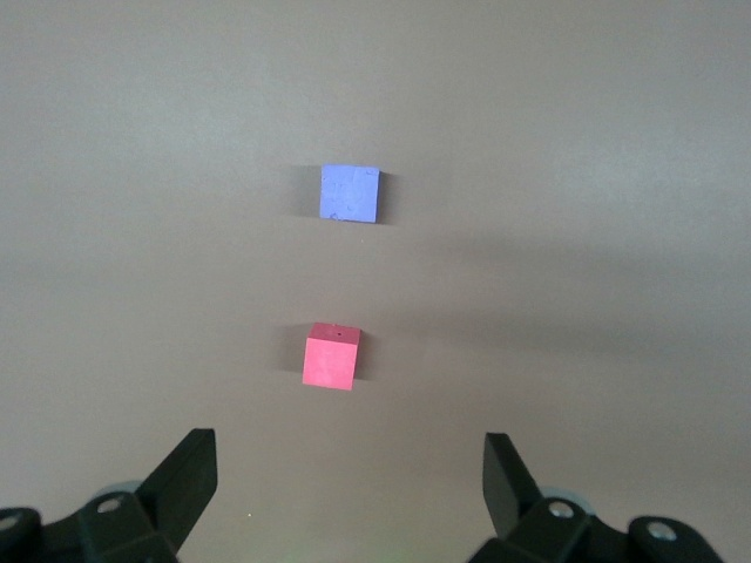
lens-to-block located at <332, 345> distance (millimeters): 537
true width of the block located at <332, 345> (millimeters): 61
